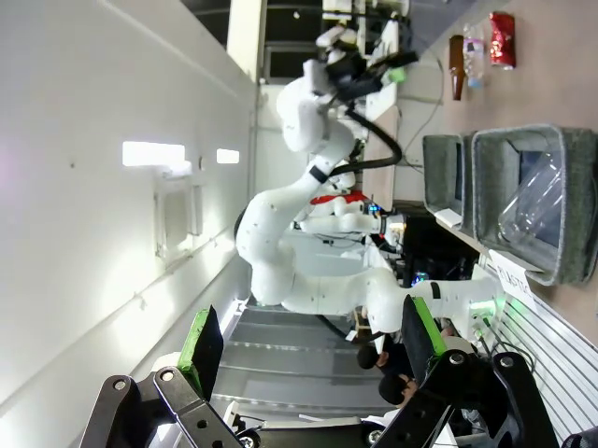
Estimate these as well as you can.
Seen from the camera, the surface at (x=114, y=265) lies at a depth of 2.09 meters.
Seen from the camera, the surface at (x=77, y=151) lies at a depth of 1.64 meters.
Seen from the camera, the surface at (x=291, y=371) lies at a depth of 3.85 meters.
